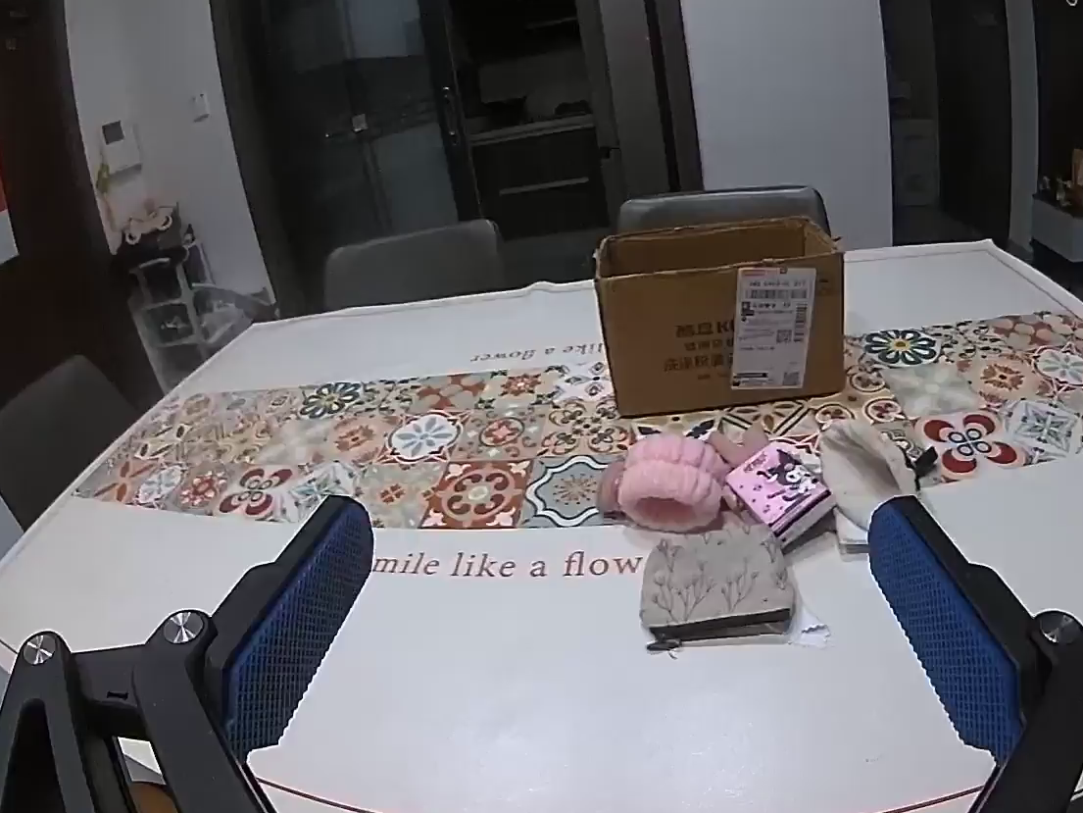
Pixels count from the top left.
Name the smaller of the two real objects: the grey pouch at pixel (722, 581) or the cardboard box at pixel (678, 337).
The grey pouch.

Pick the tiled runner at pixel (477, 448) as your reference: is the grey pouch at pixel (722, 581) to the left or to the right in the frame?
Right.

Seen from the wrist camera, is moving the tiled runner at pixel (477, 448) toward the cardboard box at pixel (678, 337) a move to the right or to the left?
Right.

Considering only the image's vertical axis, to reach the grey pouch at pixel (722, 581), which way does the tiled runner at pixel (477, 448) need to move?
Down.

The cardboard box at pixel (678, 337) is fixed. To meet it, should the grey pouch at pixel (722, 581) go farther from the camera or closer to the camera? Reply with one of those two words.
Farther.

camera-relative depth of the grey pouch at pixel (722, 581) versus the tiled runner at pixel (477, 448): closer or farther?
Closer.

